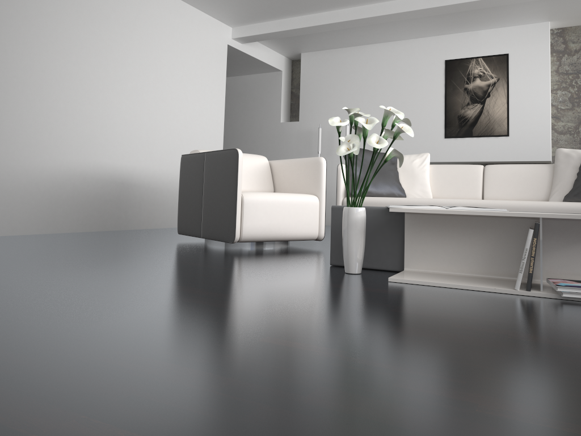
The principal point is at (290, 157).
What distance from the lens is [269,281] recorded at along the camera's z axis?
6.71 feet

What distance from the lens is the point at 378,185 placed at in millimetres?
4291

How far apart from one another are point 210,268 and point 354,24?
407 cm

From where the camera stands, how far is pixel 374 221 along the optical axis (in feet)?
8.28

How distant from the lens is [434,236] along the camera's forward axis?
235 centimetres

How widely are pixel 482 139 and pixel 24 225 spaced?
4.96 metres

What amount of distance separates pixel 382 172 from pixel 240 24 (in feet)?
9.70

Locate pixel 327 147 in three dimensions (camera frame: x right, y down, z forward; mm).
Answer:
(516, -143, 7042)

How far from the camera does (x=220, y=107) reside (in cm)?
615

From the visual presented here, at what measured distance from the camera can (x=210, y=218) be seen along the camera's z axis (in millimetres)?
3412

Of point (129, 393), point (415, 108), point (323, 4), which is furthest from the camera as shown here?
point (415, 108)

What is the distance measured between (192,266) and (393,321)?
126cm

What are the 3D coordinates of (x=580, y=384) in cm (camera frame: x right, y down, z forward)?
(56, 44, 96)

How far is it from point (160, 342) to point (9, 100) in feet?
10.9

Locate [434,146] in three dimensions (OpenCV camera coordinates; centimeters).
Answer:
(183, -15, 633)

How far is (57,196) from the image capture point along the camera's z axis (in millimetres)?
4144

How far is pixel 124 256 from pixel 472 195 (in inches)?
115

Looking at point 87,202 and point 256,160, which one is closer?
point 256,160

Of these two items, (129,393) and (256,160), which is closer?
(129,393)

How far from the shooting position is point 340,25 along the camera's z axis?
5750 millimetres

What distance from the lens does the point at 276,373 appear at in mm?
969

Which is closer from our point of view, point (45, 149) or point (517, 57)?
point (45, 149)

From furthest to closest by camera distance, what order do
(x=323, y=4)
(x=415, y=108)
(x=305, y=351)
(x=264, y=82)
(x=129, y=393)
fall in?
1. (x=264, y=82)
2. (x=415, y=108)
3. (x=323, y=4)
4. (x=305, y=351)
5. (x=129, y=393)
